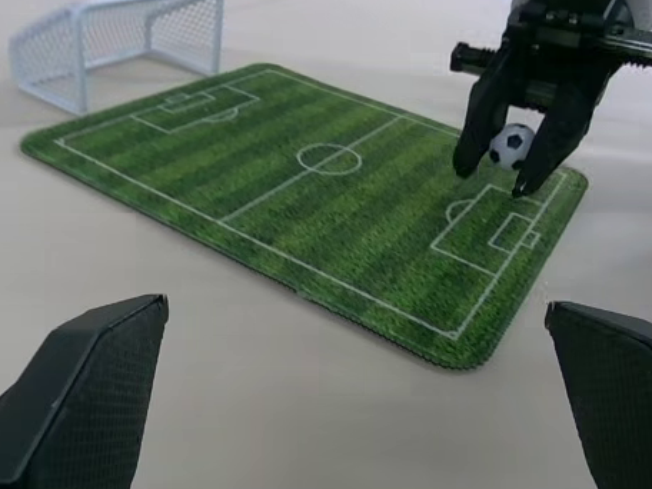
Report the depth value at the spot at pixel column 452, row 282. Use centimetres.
21.6
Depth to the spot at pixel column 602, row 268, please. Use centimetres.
24.4
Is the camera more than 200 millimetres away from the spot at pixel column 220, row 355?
No.
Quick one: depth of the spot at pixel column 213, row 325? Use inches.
7.1
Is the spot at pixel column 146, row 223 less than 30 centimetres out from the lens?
Yes.
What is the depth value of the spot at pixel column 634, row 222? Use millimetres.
285
